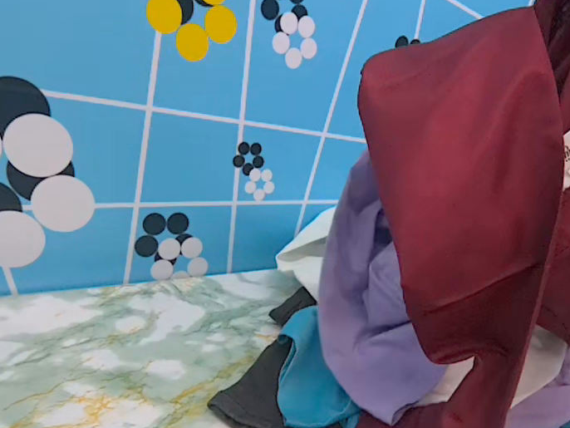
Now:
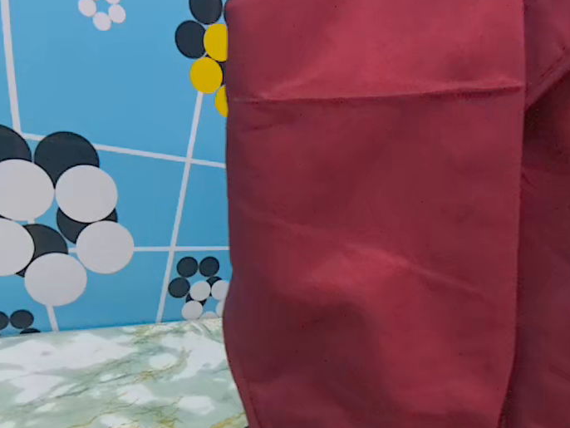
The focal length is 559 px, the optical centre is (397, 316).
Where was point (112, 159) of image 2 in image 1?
[64, 108]
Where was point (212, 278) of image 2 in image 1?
[182, 236]
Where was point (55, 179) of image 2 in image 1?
[2, 129]
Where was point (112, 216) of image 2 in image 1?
[68, 170]
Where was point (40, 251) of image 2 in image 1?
out of view
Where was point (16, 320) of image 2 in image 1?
out of view
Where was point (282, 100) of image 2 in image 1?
moved
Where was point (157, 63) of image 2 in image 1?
out of view
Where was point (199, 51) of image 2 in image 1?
out of view
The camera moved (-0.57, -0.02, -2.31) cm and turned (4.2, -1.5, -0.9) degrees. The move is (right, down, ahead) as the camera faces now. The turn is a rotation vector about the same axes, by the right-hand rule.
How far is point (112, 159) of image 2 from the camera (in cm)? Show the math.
Same point in image 1: (64, 108)
Lens distortion: small, but non-square pixels can throw off triangulation
Depth by eye ≈ 56.6 cm
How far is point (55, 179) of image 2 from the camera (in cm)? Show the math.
Same point in image 1: (2, 129)
Lens distortion: small, but non-square pixels can throw off triangulation
Depth by eye ≈ 54.4 cm
